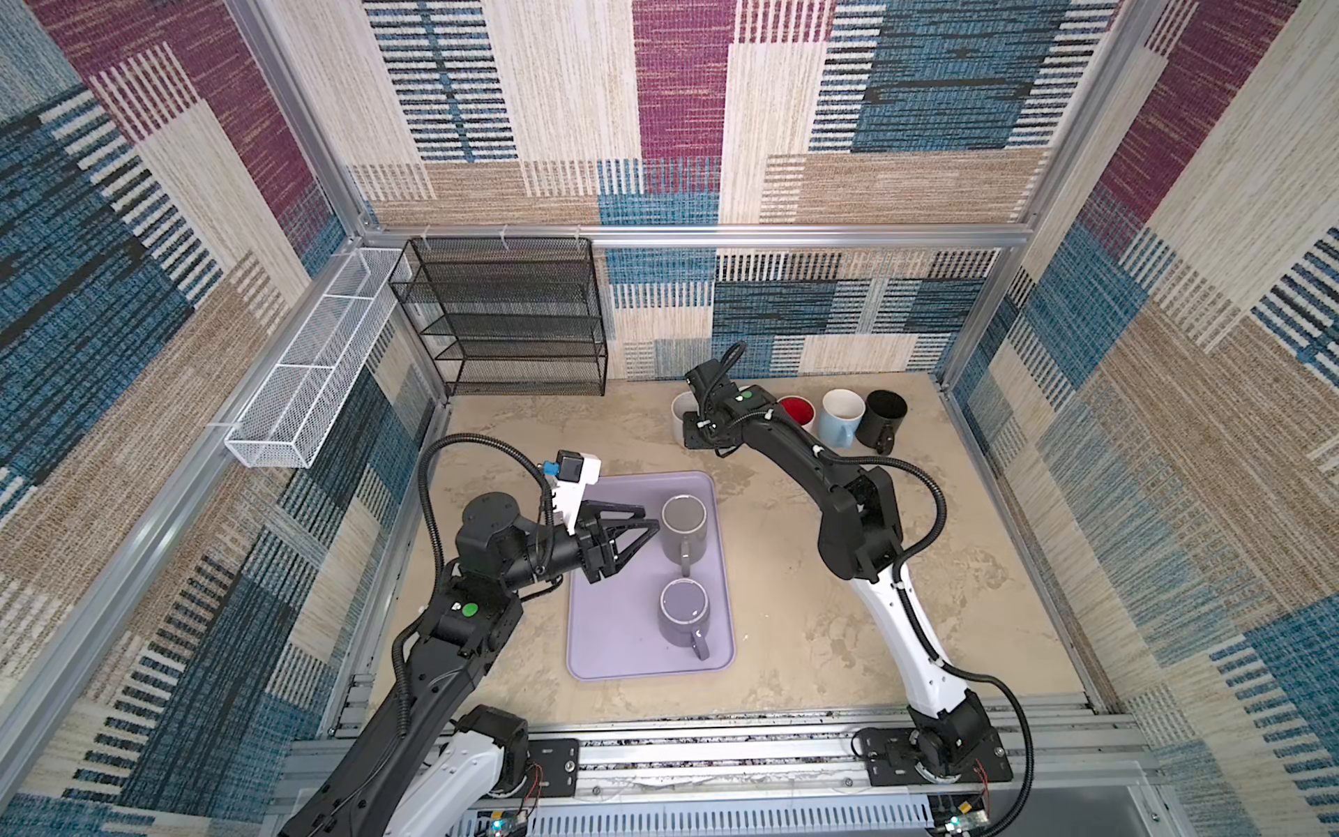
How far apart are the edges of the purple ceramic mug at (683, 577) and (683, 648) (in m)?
0.105
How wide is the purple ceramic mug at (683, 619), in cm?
7.9
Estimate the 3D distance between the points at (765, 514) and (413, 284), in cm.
76.6
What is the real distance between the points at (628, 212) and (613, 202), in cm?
3.1
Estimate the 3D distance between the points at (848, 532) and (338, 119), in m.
0.966
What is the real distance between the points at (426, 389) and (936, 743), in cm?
116.2
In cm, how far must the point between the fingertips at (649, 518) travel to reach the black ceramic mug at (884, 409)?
60.1
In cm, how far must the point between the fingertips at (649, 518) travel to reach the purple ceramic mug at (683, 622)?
21.7
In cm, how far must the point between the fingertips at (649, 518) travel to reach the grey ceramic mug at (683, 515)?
21.4
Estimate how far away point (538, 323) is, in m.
1.143
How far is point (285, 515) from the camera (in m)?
0.775
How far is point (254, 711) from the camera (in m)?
0.712
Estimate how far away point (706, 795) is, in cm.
73.6
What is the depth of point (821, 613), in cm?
89.2
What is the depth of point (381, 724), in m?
0.459
